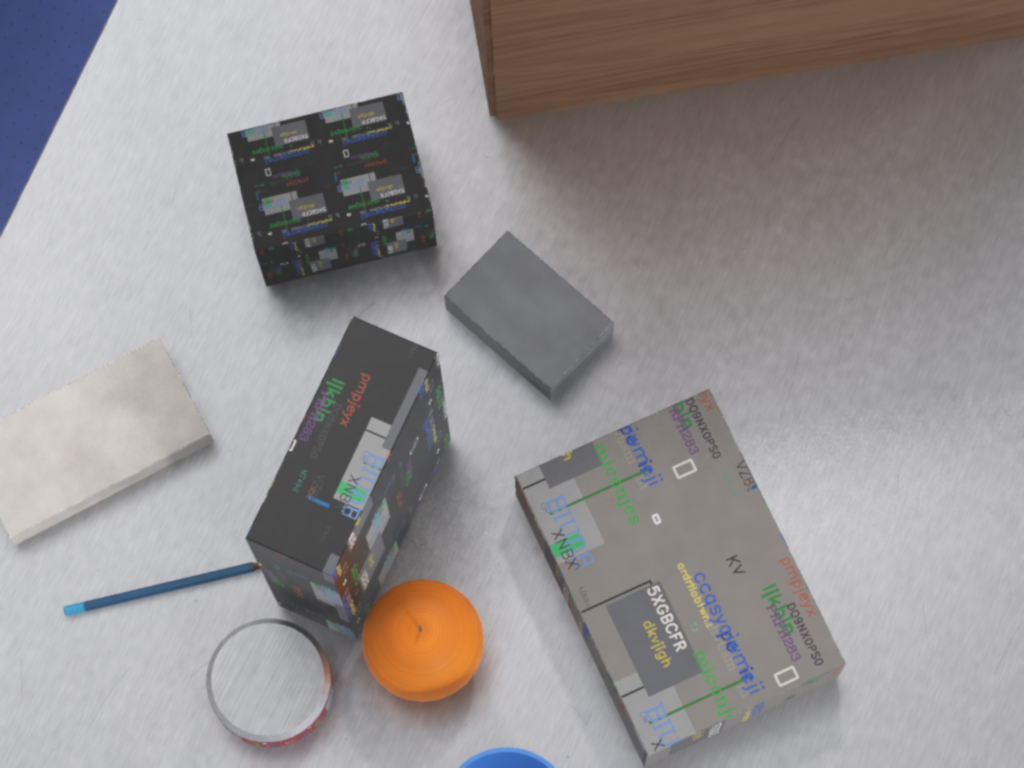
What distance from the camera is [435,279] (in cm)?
200.7

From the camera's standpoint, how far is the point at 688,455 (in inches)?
75.18

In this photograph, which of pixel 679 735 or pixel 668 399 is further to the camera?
pixel 668 399

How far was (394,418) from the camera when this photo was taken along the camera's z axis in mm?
1752

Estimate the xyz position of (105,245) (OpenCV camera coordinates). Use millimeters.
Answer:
(-294, -100, 2017)

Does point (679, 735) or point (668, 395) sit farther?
point (668, 395)

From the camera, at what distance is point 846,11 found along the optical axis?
6.390 feet

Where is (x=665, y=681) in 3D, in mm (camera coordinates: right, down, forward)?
(103, 199, 1868)

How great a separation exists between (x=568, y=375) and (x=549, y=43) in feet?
0.77

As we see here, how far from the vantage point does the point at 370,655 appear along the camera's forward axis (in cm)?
187.8

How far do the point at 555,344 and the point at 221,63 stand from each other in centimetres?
33.5

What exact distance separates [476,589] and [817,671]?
9.73 inches

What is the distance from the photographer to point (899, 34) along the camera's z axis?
2.01m

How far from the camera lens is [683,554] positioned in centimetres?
189.1

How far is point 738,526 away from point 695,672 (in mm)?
105

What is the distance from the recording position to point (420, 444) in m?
1.85
